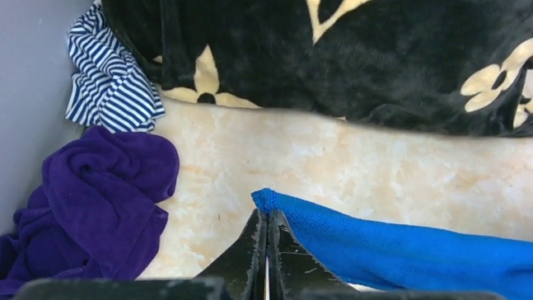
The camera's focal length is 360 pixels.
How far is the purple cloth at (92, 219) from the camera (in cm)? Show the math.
True size: about 18.2 cm
Endpoints: (20, 208), (162, 231)
Size in the image = sqrt((162 - 20)^2 + (231 - 208)^2) = 144 px
Depth = focal length * true size / size in the image = 360 * 18.2 / 144 = 45.5 cm
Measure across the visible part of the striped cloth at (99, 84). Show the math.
True size: about 16.2 cm
Endpoints: (68, 35), (128, 131)
Size in the image = sqrt((128 - 68)^2 + (131 - 35)^2) = 113 px
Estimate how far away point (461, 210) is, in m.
0.517
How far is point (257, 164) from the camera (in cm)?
51.6
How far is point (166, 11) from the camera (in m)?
0.421
